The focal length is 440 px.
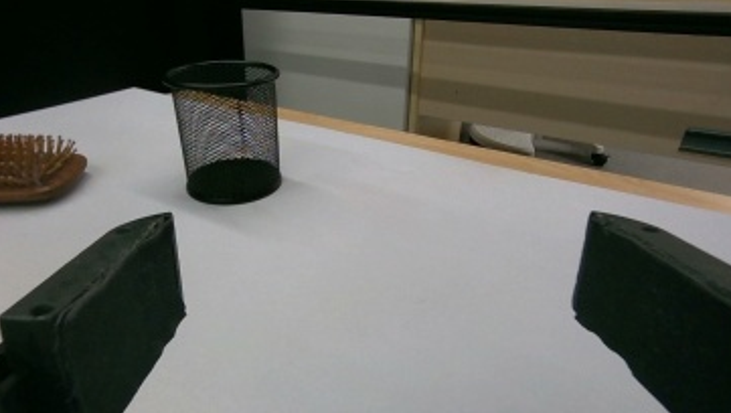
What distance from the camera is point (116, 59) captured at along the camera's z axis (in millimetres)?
1439

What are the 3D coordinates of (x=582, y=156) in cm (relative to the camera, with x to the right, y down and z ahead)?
(95.3, -21.9, 199.4)

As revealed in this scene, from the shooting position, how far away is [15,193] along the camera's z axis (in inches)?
13.03

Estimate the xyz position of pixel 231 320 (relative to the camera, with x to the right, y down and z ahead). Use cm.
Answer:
(-7.3, 6.2, 23.6)

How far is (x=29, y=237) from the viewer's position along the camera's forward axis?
0.982ft

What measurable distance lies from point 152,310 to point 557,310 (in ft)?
0.761

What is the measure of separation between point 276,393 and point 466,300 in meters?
0.120

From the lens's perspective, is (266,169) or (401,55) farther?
(401,55)

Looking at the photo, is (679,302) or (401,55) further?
(401,55)

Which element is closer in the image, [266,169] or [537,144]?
[266,169]

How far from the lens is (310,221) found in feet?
1.094

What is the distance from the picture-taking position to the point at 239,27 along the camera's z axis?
5.120ft

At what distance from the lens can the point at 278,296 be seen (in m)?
0.256

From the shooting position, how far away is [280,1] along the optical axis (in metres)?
1.296

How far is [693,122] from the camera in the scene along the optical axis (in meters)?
1.202

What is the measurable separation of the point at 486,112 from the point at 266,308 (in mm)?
1355

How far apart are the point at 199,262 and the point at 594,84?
4.284ft

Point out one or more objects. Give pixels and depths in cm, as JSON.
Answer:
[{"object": "wooden bench", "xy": [600, 71], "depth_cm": 125.6}]
